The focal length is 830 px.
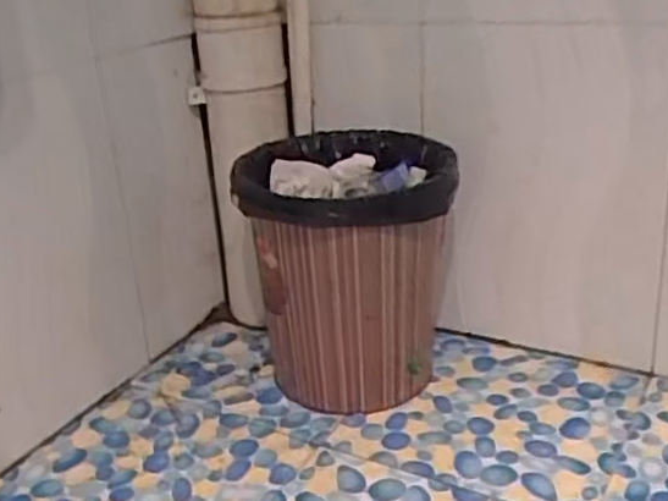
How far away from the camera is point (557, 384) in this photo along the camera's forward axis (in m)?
1.026

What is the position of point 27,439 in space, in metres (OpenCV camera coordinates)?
(-0.363, 0.224, 0.966)

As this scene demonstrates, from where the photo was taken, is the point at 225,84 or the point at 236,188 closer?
the point at 236,188

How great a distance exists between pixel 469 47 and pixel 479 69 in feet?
0.160

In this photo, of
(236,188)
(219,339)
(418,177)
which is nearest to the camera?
(236,188)

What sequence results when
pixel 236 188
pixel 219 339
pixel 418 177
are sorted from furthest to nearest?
pixel 219 339
pixel 418 177
pixel 236 188

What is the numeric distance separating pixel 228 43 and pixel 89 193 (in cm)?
27.1

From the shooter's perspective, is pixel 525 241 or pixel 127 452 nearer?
pixel 127 452

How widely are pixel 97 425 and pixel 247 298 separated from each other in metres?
0.300

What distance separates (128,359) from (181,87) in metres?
0.374

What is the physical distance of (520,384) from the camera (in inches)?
40.65

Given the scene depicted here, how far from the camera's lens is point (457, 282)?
1.126 m

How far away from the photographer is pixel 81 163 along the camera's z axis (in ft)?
3.303

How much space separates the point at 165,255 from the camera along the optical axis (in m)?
1.152

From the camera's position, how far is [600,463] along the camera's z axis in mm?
890

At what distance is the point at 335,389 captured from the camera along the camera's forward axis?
0.991 metres

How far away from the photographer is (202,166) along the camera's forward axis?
116.4cm

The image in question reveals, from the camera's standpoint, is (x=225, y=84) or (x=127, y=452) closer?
(x=127, y=452)

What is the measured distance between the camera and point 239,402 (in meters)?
1.037

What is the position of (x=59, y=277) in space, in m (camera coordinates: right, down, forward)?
(-0.332, 0.033, 0.986)

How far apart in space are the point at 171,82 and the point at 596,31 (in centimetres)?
53.9

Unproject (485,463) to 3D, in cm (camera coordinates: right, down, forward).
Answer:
(16.2, 22.9, 89.8)

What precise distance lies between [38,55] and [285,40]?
34.3 cm
